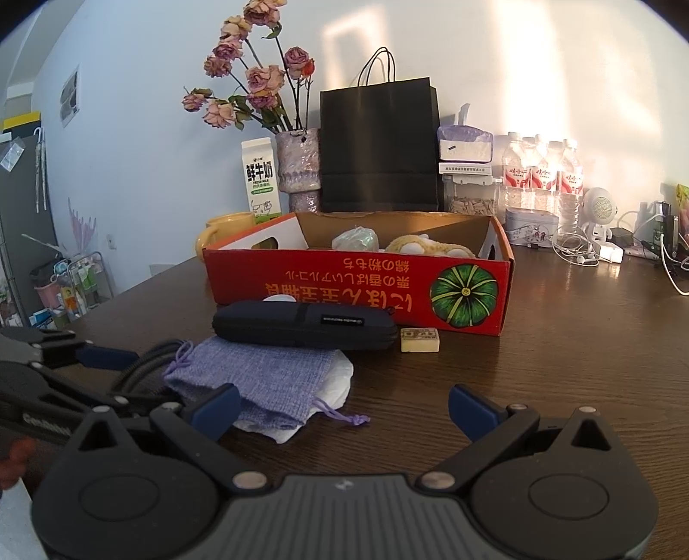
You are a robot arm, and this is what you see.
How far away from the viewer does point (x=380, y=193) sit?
Around 0.636 m.

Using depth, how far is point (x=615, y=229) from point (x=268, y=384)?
Around 0.750 m.

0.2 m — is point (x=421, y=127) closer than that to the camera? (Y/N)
N.

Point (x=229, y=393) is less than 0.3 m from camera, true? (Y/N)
Y.

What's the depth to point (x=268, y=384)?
Around 0.197 m.

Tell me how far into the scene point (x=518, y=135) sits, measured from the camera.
Around 0.528 m.

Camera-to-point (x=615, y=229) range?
Around 0.503 m.

